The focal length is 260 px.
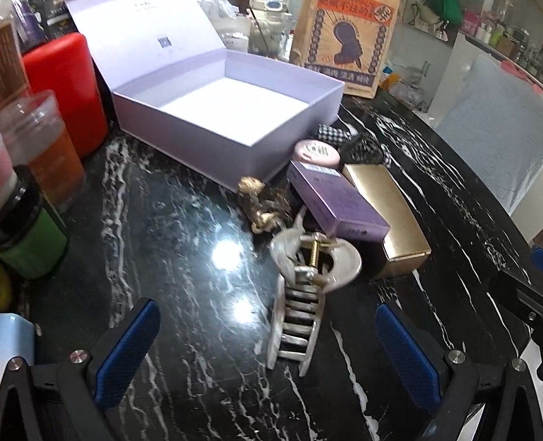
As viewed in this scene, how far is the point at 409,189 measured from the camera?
280 mm

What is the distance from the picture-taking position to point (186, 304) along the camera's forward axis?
17.4cm

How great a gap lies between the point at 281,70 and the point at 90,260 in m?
0.364

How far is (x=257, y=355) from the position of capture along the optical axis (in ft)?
0.515

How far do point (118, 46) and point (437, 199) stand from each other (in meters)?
0.465

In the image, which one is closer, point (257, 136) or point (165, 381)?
point (165, 381)

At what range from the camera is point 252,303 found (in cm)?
18.1

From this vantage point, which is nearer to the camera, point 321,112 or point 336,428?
point 336,428

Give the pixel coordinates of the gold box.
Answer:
(389, 214)

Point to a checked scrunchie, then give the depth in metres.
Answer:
(355, 146), 0.249 metres

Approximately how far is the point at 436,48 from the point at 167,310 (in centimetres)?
250.9

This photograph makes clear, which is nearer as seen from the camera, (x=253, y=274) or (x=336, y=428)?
(x=336, y=428)

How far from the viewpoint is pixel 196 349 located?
0.155 metres

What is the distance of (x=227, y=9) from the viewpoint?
431 millimetres

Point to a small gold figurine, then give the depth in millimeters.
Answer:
[262,206], 205 millimeters

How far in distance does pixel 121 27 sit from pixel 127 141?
0.181 meters

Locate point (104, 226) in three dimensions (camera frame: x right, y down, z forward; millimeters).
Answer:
(-154, 5, 205)

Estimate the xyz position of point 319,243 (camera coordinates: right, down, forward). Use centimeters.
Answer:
(2.9, 1.4, 15.7)

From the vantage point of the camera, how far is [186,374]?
14.2cm

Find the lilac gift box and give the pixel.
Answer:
(224, 116)

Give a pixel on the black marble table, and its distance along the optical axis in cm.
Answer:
[181,405], 12.8 cm

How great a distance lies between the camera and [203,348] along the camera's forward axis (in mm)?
156

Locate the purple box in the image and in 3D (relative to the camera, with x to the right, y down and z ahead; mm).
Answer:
(336, 201), at (44, -13, 172)
